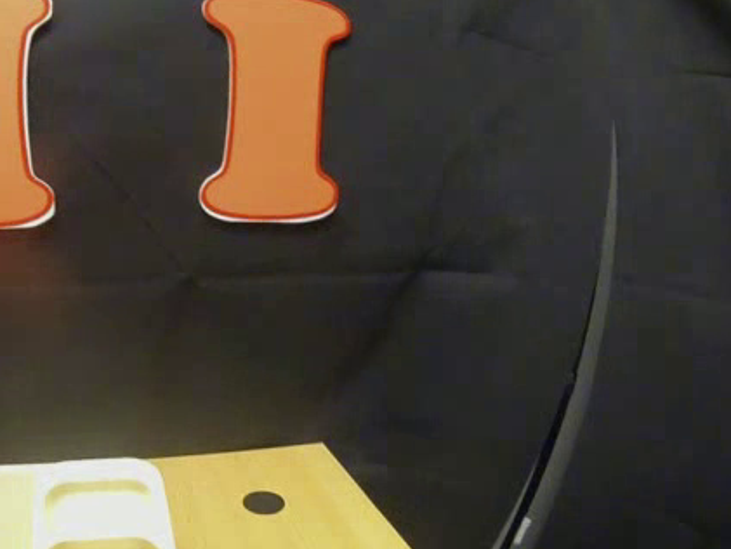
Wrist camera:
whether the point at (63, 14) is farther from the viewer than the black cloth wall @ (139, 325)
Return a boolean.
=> False
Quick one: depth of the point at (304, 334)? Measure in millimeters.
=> ~708 mm.
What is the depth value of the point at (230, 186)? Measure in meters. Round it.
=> ~0.60 m.
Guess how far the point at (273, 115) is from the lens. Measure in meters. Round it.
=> ~0.60 m.
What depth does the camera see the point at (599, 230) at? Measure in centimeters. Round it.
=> ~89 cm.
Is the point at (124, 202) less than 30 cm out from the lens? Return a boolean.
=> False
